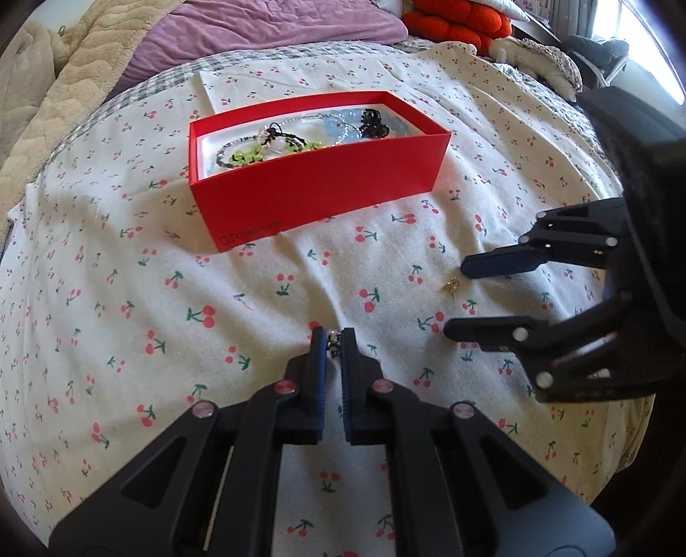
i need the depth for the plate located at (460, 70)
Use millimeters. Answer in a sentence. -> I can't spot any plate.
Give a pixel on a red box, and its distance along the optical axis in millimeters. -> (325, 188), 158mm
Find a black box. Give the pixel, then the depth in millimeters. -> I can't spot any black box.
At what distance from the camera does the surface at (431, 410) appear, in millimeters? Tell me briefly. -> Depth: 70mm.
Camera-to-surface at (263, 172) range, in millimeters? Tell me briefly. -> Roughly 130mm from the viewpoint.
